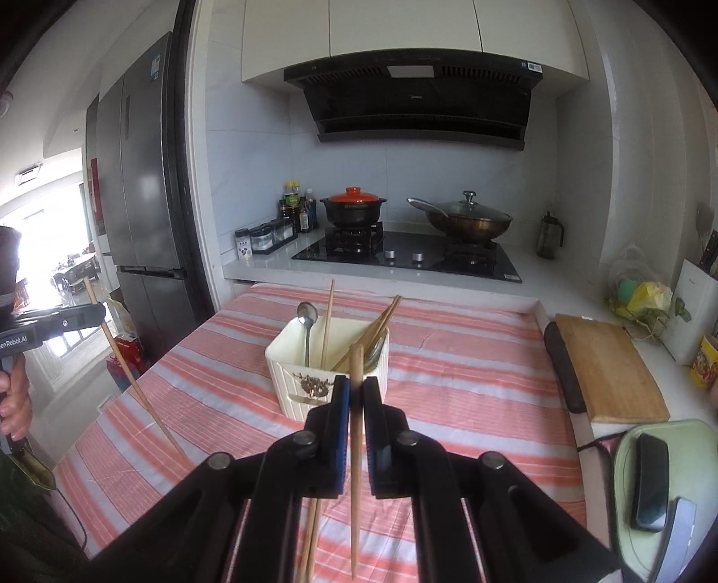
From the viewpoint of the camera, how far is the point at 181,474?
30.2cm

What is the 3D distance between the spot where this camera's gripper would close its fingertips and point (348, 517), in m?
0.263

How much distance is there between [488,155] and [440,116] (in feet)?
0.932

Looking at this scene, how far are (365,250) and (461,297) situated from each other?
404 millimetres

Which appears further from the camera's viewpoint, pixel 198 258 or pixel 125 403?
pixel 198 258

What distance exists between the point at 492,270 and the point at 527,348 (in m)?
0.335

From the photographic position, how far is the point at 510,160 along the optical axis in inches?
36.49

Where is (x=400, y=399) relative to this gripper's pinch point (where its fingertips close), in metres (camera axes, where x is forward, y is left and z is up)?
(0.317, -0.077, -0.115)

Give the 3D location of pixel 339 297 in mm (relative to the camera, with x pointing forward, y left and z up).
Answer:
(776, 43, 36)

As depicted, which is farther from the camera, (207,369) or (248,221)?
(248,221)

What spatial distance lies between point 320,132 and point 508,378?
3.859ft

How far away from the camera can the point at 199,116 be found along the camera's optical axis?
2.065ft

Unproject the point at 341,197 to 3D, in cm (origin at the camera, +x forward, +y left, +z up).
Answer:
(95.2, 4.8, 41.2)

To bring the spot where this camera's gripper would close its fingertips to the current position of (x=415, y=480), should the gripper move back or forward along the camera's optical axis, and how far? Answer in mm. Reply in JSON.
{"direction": "back", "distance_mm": 66}

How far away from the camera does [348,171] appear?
119.1 centimetres

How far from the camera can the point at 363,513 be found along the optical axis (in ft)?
0.911

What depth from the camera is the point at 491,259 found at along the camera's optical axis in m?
0.844

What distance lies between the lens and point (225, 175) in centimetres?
84.1

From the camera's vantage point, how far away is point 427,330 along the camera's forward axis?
24.52 inches

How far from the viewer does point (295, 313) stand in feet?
2.329

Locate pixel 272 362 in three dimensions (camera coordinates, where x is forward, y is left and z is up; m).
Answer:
(0.360, 0.111, -0.071)

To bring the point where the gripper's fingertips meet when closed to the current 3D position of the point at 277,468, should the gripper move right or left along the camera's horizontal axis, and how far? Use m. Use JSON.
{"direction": "left", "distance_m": 0.022}

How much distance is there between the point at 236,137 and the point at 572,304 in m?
1.261

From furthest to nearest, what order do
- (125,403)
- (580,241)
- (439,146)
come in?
(439,146)
(580,241)
(125,403)

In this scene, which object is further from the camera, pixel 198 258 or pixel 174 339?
pixel 174 339

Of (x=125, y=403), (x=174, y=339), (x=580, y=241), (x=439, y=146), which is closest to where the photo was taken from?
(x=125, y=403)

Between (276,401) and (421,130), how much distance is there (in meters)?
1.078
